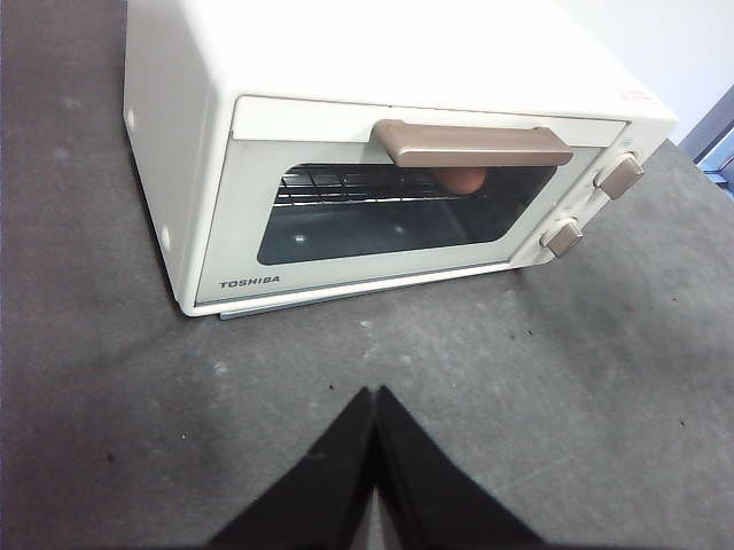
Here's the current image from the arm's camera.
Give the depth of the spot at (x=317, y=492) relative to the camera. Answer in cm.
7.8
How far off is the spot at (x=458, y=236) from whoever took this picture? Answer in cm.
42.8
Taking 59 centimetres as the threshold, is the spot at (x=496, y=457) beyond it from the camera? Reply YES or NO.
NO.
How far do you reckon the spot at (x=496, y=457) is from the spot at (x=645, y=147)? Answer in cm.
27.1
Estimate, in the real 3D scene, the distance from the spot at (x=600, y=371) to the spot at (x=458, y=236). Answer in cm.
20.5
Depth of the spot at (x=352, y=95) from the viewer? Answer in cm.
25.2
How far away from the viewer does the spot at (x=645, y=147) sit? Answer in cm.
41.7
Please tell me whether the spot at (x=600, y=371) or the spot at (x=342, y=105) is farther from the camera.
spot at (x=600, y=371)
